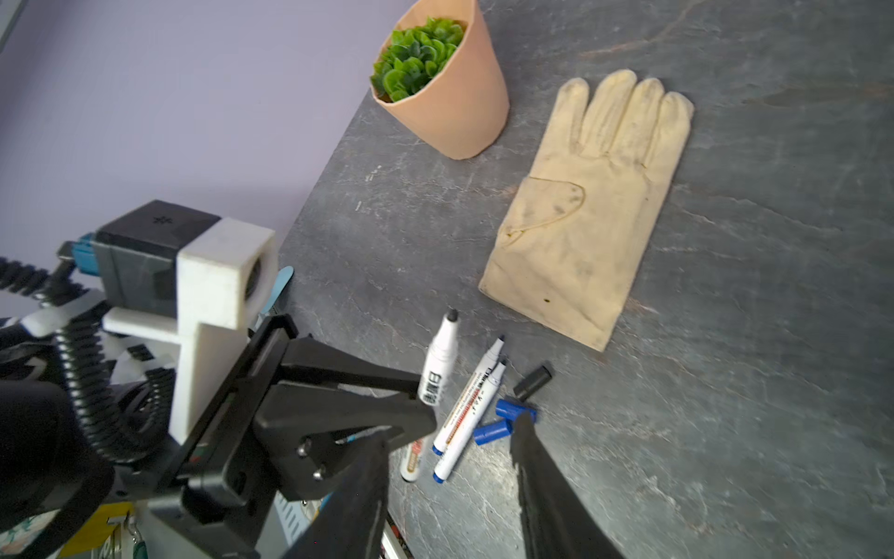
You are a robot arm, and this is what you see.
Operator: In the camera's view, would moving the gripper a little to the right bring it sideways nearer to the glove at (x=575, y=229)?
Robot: yes
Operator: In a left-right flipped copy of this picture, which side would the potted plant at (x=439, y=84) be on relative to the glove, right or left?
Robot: right
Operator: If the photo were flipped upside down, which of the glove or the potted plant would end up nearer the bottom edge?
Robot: the potted plant
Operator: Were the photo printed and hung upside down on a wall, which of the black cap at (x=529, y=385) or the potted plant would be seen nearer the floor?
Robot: the potted plant
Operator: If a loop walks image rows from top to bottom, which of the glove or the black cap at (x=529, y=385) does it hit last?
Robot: the black cap
